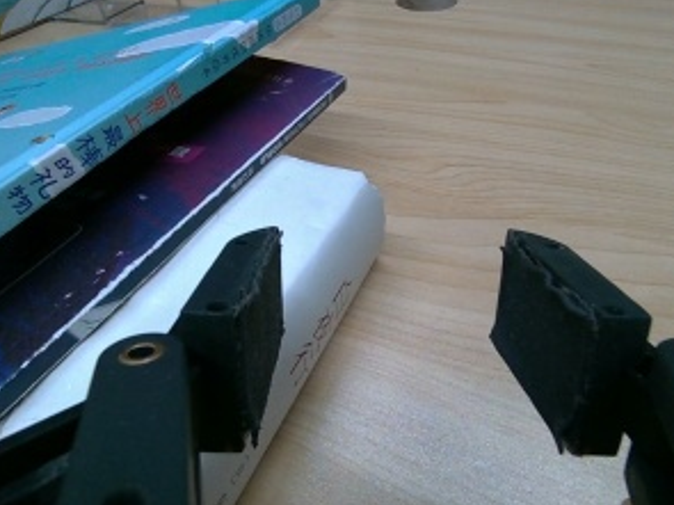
**is point (604, 227) more distant from the lens than point (355, 471)
Options: Yes | No**
Yes

**Can you tell if the white bottom book near (318, 261) is more than 30 cm away from the camera?
Options: No | Yes**
No

**what depth is point (117, 202) at
Options: 15.6 cm | 9.5 cm**
15.6 cm

**Does the camera see point (510, 382) at a greater distance than point (538, 113)?
Options: No | Yes**
No

